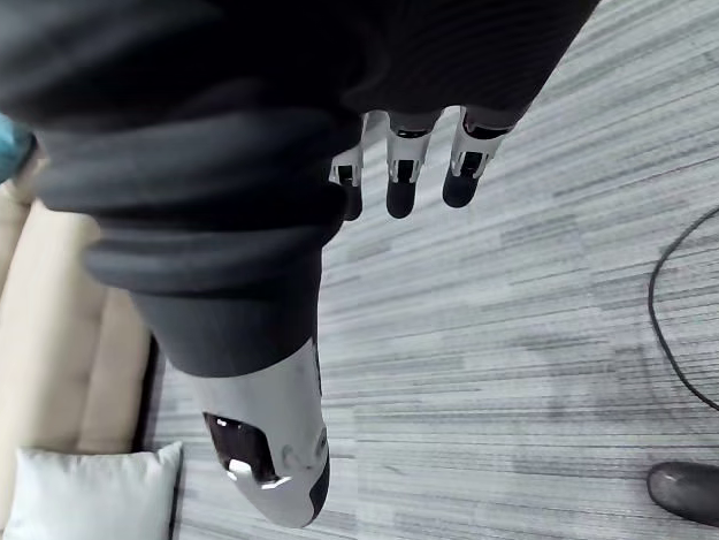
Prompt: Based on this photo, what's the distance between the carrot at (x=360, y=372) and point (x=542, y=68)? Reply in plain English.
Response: I don't see any carrot in this image.

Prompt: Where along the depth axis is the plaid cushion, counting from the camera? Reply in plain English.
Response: I can't see the plaid cushion here.

Prompt: Tell me how far it is between point (x=199, y=374) and the white cushion at (x=88, y=496). Reply in plain English.
Response: A string stretched from point (x=199, y=374) to the white cushion at (x=88, y=496) would measure 118.2 cm.

Prompt: What distance separates point (x=151, y=430) from the camera? Reply in plain English.
Response: In camera coordinates, point (x=151, y=430) has a depth of 109.4 cm.

